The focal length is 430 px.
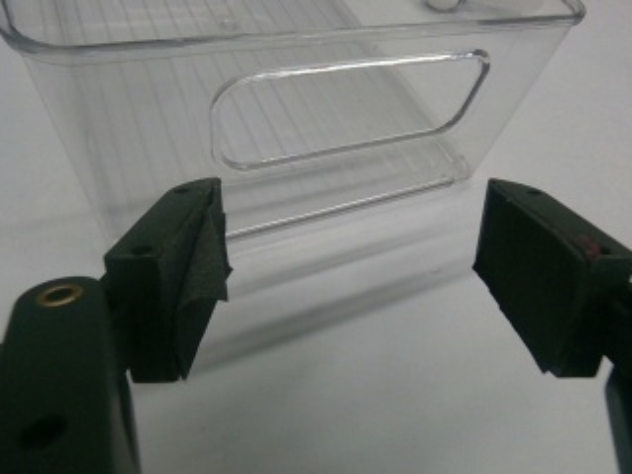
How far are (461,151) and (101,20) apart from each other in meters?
0.186

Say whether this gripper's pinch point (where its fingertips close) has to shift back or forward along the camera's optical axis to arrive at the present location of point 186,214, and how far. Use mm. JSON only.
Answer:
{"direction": "back", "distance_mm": 21}

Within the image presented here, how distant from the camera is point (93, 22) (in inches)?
8.45

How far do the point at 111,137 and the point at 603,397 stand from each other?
0.176m

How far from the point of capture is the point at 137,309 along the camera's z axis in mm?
76

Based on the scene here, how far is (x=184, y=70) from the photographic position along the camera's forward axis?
0.301 ft

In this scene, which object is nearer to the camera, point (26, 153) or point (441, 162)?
point (26, 153)

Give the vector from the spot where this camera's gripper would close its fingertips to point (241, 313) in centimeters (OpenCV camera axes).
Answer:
(-3.3, 3.0, 3.7)

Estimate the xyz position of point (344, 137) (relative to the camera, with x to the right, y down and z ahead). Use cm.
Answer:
(1.3, -4.6, 19.7)

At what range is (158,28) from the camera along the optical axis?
0.722 ft

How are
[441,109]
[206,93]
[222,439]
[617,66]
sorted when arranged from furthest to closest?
1. [617,66]
2. [441,109]
3. [222,439]
4. [206,93]

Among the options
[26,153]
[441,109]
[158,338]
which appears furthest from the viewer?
[441,109]

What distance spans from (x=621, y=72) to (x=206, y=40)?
30.7 cm

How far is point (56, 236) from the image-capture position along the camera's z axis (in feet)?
0.489

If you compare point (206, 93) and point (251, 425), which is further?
point (251, 425)

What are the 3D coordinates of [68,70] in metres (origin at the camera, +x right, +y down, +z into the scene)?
(-0.048, -0.032, 0.084)

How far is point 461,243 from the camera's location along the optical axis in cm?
17.5

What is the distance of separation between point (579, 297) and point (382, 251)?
93 millimetres

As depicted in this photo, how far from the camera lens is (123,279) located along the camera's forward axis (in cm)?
7.4

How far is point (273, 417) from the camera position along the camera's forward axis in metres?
0.128

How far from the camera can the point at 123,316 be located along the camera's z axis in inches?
2.95

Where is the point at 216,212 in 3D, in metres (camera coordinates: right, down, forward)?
(-0.023, -0.006, 0.100)

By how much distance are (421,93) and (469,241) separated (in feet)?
0.301

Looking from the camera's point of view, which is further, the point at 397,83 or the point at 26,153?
the point at 397,83

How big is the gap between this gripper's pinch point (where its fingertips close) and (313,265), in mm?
54

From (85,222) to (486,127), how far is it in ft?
0.502

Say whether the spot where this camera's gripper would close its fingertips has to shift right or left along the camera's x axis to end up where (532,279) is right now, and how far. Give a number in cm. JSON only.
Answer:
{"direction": "right", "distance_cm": 3.8}
